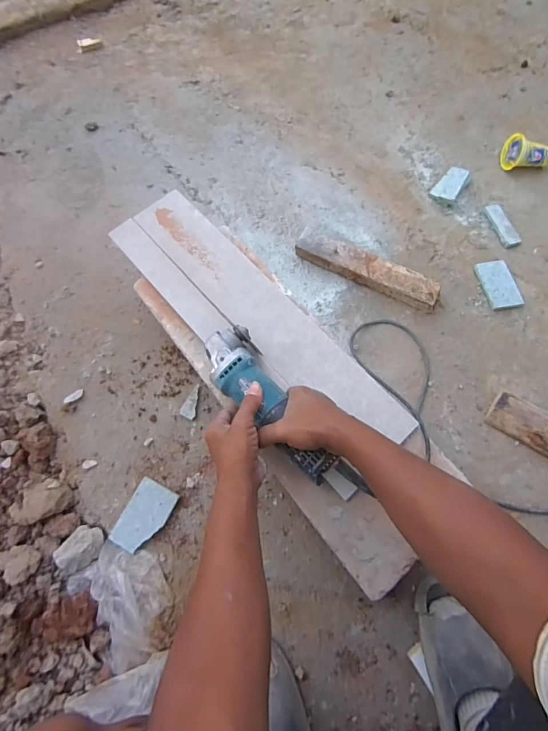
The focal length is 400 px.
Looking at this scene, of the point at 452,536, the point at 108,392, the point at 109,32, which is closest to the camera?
the point at 452,536

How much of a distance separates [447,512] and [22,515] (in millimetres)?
653

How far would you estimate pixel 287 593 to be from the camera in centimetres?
63.1

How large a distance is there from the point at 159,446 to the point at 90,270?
0.40m

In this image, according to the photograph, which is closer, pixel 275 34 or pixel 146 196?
pixel 146 196

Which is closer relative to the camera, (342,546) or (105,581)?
(342,546)

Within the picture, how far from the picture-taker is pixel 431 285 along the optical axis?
71.1 centimetres

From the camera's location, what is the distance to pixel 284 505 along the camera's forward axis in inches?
26.25

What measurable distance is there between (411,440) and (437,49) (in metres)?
1.09

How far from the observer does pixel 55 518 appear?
706 millimetres

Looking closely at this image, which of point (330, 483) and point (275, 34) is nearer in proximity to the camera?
point (330, 483)

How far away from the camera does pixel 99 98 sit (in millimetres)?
1022

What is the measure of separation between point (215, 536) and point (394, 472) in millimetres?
183

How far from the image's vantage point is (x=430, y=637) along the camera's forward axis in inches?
21.87

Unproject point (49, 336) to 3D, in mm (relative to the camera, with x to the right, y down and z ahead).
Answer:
(-433, -63, 816)

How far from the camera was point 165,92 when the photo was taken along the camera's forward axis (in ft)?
3.32

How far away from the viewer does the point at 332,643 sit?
23.86 inches

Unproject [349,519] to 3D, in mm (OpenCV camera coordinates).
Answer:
(103, 199, 550)

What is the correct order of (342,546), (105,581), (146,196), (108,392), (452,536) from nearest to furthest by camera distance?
(452,536), (342,546), (105,581), (108,392), (146,196)

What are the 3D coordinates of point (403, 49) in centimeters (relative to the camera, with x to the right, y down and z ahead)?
(36.0, -87.4, 100.5)

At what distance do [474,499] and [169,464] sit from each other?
503mm

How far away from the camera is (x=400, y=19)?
1.05m

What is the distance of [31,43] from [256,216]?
0.93 metres
